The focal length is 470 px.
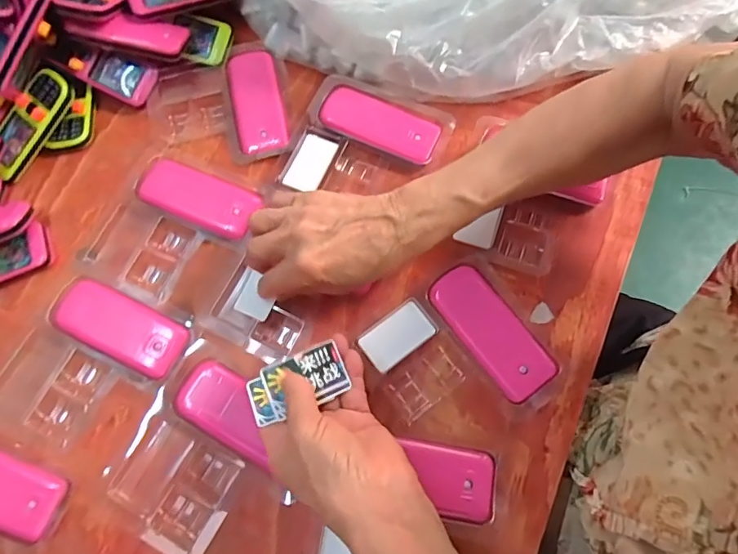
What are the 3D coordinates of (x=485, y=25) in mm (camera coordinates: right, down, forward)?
(97, -209, 391)

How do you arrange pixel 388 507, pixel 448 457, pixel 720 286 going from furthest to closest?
1. pixel 448 457
2. pixel 720 286
3. pixel 388 507

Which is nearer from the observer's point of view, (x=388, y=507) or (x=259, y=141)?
(x=388, y=507)

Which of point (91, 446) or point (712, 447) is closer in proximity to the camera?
point (712, 447)

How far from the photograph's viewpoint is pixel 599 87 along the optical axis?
0.303 meters

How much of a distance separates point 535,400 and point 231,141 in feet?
1.096

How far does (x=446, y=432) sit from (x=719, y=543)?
0.165 meters

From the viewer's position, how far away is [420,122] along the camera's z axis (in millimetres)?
416

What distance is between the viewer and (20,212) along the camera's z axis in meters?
0.399

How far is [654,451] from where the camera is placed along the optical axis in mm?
260

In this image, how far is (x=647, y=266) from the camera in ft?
3.826

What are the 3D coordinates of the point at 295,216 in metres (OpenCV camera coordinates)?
(-0.049, -0.040, 0.313)

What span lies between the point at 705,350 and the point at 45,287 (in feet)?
1.580

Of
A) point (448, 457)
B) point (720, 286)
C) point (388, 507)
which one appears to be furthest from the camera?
point (448, 457)

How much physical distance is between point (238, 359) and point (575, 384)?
0.824ft

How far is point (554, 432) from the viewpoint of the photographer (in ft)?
1.111

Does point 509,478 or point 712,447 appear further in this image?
point 509,478

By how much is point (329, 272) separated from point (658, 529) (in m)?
0.228

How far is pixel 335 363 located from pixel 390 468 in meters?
0.080

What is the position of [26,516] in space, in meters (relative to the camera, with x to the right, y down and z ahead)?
(-0.240, 0.168, 0.329)

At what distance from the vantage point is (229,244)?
1.275 ft

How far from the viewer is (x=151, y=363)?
36.0 centimetres

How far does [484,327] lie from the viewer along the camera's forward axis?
1.157 feet
